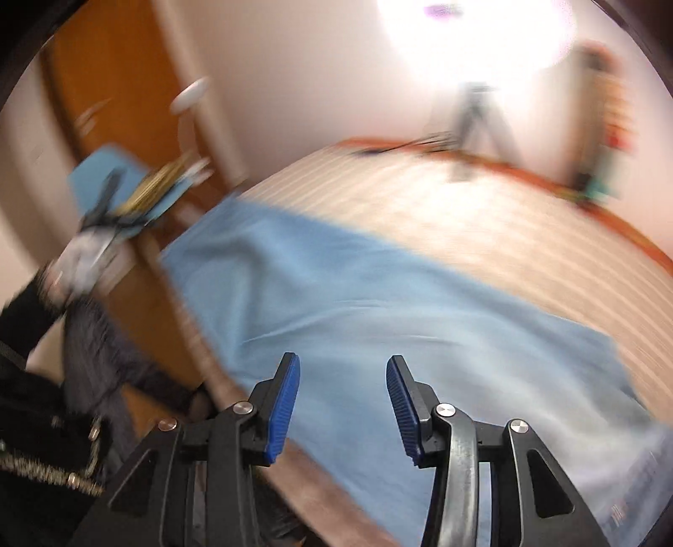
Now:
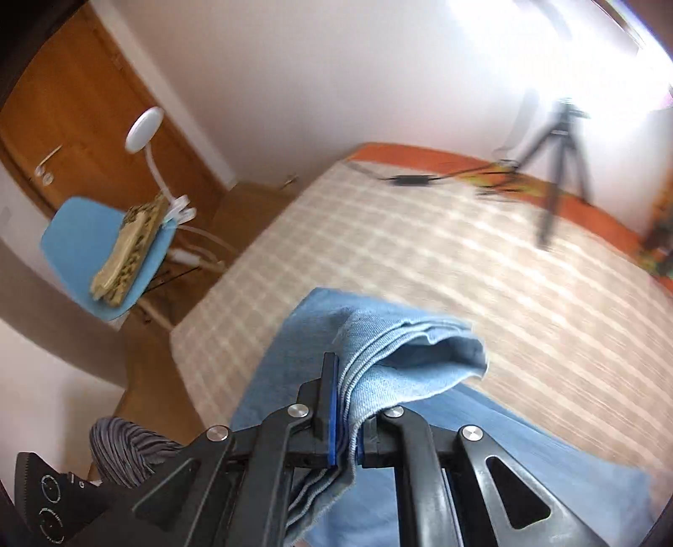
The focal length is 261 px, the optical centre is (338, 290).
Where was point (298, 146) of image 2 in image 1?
[296, 146]
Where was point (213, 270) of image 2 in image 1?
hidden
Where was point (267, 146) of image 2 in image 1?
[273, 147]
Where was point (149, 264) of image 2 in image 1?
[161, 204]
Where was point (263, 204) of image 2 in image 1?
hidden
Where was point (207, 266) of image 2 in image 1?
hidden
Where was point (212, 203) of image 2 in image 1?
[215, 197]
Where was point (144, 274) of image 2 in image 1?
[155, 210]
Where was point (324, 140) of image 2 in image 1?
[316, 141]
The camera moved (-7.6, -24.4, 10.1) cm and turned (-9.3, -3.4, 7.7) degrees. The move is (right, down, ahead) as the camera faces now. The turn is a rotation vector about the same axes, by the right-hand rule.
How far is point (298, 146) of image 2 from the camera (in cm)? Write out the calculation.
In image 1: (296, 146)
Lens distortion: too large to triangulate
Depth by eye ≈ 76.0 cm
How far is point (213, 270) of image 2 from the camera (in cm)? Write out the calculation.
In image 1: hidden, so can't triangulate
Depth by eye ≈ 86.6 cm
